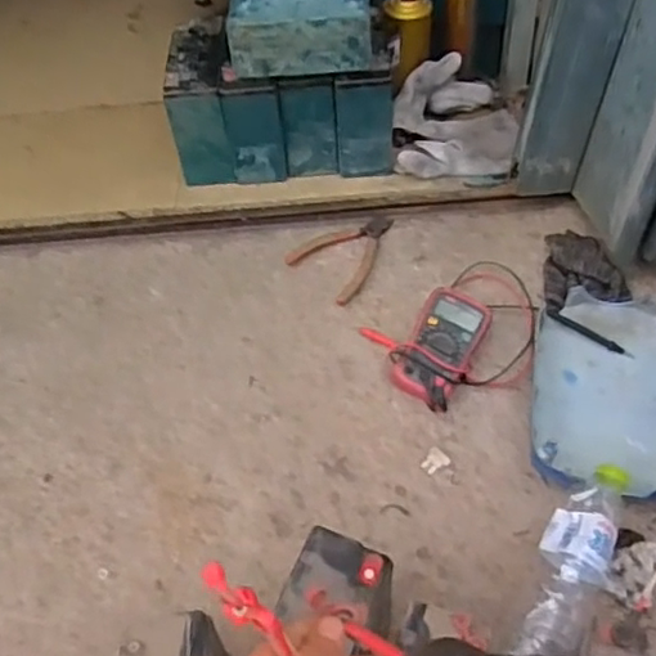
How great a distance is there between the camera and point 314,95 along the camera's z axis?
1.038 metres

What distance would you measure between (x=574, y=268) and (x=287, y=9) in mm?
480

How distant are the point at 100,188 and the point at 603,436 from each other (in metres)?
0.785

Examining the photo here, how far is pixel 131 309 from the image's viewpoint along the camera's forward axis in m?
1.021

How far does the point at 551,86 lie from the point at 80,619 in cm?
78.6

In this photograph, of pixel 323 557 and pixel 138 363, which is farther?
pixel 138 363

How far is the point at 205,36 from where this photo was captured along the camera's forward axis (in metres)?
1.106

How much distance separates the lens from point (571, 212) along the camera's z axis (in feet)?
3.456

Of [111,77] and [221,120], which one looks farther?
[111,77]

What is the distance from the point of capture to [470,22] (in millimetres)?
1168

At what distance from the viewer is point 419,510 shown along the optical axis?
0.849 meters

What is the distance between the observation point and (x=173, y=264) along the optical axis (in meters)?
1.056

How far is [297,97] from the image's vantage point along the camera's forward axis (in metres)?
1.046

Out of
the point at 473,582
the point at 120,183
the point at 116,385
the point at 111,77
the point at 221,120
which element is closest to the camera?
the point at 473,582

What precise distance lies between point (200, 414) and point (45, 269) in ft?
1.072

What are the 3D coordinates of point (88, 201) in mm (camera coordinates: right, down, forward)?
(-357, -188, 1152)

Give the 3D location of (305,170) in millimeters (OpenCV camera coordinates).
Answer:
(-33, -228, 1131)

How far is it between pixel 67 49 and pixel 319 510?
110.1cm

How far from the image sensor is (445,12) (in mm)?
1160

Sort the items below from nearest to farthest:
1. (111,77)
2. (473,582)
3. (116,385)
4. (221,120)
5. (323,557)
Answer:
(323,557) < (473,582) < (116,385) < (221,120) < (111,77)

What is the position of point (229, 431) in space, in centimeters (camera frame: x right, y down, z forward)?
(-11.6, 12.1, 91.3)

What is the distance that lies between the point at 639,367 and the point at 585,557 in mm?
273
